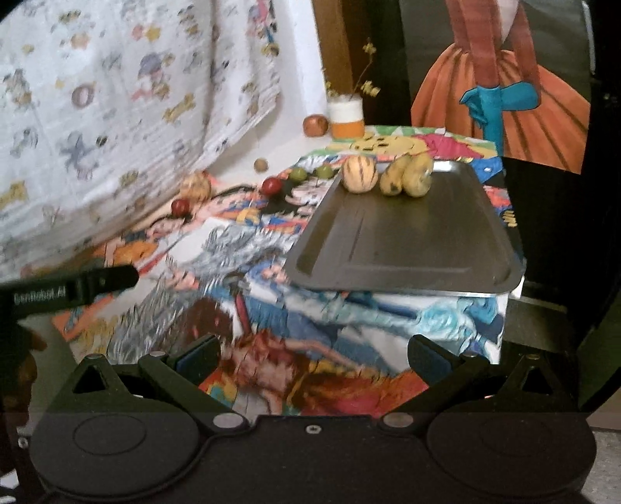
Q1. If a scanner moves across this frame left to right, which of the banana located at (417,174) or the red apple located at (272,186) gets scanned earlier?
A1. The red apple.

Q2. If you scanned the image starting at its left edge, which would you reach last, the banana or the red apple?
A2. The banana.

